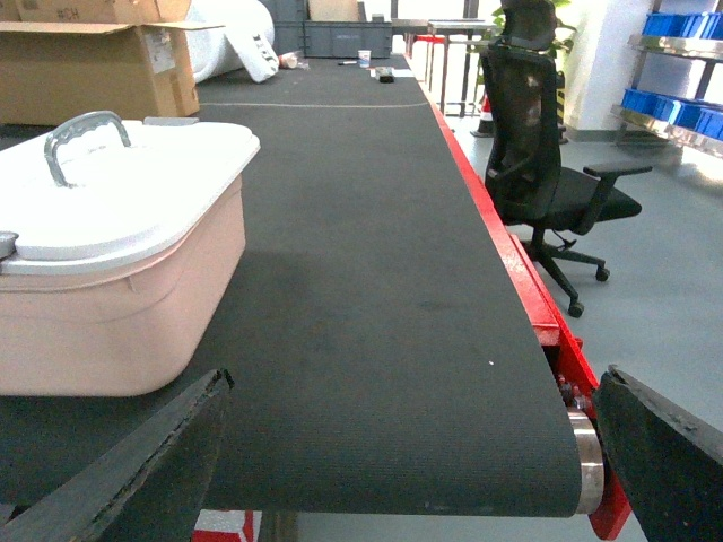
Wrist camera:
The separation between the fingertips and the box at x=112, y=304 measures 27 cm.
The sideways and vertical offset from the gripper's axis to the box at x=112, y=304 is 18 cm left and 10 cm down.
